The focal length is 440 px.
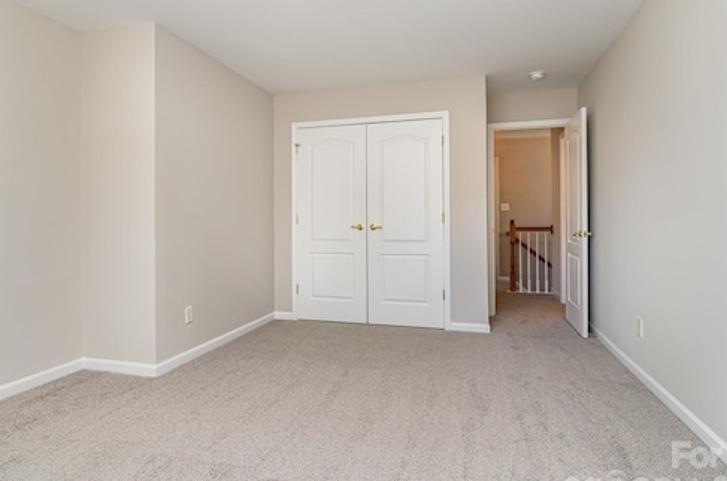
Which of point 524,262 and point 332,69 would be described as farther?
point 524,262

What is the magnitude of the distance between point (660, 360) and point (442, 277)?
6.42 ft

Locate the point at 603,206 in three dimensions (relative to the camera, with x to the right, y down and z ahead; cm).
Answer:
(201, -29, 374)

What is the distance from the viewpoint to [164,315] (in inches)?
120

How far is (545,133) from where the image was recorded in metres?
6.96

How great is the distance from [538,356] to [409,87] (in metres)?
2.69

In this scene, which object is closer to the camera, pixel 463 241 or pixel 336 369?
pixel 336 369

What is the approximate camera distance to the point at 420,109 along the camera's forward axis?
4263mm

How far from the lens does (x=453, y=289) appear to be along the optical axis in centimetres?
429

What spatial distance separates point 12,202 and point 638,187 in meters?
3.99

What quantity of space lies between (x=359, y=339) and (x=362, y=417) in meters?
1.57

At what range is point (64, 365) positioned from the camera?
118 inches

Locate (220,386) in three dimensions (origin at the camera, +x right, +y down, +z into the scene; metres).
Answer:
(-0.92, 0.92, 2.82)

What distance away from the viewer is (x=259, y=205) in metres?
4.37

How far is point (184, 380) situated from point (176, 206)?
120 cm

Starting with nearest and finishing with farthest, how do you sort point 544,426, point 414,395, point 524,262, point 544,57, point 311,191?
point 544,426, point 414,395, point 544,57, point 311,191, point 524,262

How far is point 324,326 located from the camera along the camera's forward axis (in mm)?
4438

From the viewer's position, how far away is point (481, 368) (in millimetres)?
3200

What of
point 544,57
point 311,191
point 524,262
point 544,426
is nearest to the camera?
point 544,426

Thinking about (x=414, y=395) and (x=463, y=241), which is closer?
(x=414, y=395)

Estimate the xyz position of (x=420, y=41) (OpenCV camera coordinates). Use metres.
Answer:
(0.43, -1.52, 3.24)

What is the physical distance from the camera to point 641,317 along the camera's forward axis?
2935 mm

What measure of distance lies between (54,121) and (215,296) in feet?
5.68
